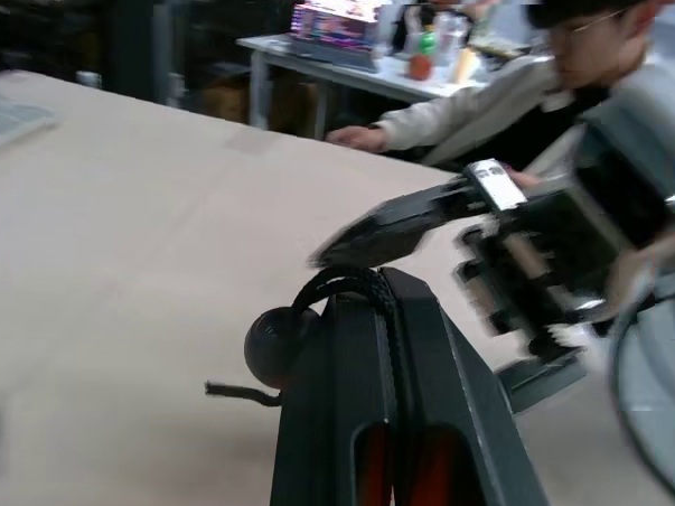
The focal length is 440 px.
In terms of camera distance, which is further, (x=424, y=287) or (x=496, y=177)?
(x=496, y=177)

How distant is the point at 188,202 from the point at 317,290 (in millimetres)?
372

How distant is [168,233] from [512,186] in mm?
296

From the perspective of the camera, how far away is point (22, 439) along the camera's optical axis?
214 millimetres

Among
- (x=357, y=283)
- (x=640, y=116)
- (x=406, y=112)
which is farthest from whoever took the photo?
(x=406, y=112)

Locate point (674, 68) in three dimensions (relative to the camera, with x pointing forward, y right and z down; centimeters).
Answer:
(12.3, 9.5, -5.2)

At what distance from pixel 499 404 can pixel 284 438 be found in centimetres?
3.1

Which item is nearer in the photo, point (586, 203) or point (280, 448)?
point (280, 448)

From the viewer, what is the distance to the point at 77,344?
267mm

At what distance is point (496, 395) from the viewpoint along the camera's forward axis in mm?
65

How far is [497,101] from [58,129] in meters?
0.830

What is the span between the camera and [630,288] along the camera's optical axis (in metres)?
0.162

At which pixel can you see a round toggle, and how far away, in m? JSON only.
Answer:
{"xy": [271, 346], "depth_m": 0.103}

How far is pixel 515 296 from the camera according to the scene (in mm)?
173

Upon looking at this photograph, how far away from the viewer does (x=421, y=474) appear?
6.2cm

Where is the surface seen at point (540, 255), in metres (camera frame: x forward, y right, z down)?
(0.164, 0.075, 0.001)

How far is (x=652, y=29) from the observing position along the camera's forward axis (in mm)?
785

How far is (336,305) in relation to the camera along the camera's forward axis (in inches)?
3.14
